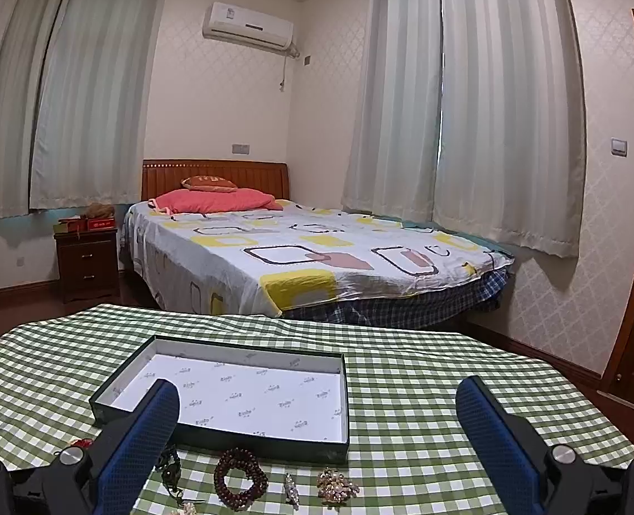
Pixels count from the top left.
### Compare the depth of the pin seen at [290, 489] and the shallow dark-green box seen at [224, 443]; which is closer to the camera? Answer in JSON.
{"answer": "pin"}

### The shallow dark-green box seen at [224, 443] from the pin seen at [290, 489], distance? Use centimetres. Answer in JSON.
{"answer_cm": 9.6}

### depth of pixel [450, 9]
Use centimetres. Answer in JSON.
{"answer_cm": 163.9}

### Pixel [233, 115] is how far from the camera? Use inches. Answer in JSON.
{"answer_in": 112.9}

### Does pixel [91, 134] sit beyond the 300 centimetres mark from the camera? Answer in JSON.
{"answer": false}

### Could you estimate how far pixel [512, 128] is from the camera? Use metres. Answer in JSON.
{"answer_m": 1.508}

